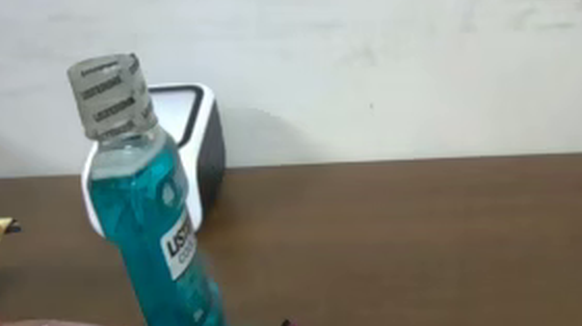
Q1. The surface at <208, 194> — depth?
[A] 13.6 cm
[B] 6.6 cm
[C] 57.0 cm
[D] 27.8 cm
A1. C

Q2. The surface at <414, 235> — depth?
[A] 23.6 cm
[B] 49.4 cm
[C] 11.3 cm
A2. B

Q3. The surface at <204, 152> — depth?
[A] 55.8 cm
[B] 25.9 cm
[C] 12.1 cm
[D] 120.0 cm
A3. A

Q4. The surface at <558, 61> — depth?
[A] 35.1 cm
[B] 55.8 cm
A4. B

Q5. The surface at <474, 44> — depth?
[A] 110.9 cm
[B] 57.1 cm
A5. B

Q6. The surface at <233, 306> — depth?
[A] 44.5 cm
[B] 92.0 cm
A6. A

